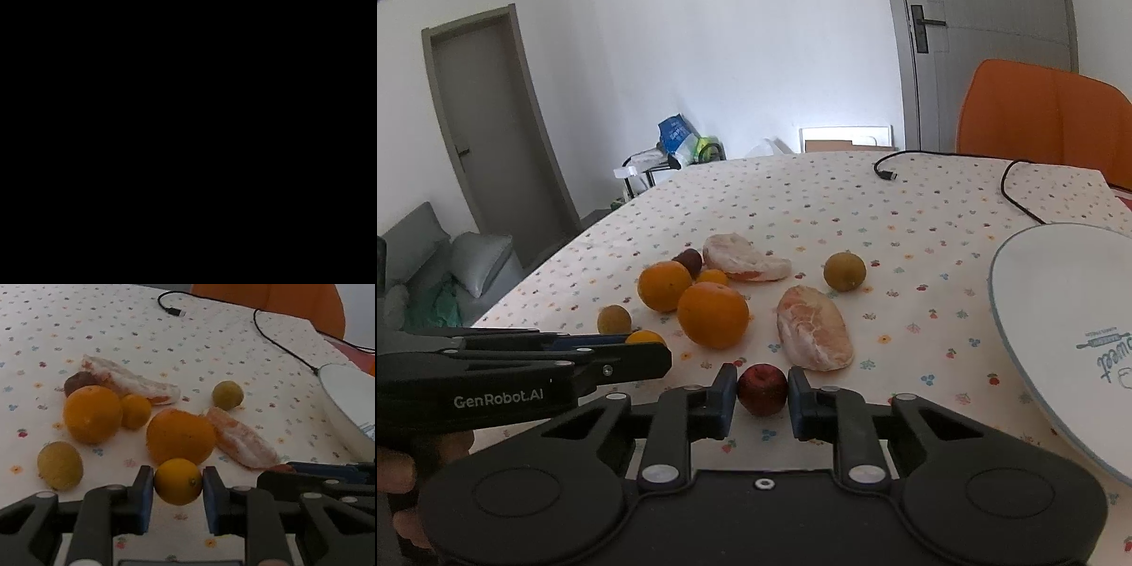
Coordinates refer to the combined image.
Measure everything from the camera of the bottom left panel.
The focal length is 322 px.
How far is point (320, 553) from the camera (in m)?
0.068
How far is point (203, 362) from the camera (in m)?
0.348
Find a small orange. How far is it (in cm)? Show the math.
Pixel: (178, 480)
Opposite edges: (178, 458), (178, 505)
Size in pixels = 505 - 458 = 47 px
Actual size ~ 2.1 cm
Depth = focal length * actual size / size in pixels = 322 * 2.1 / 47 = 14.4 cm
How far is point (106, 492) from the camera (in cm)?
9.9
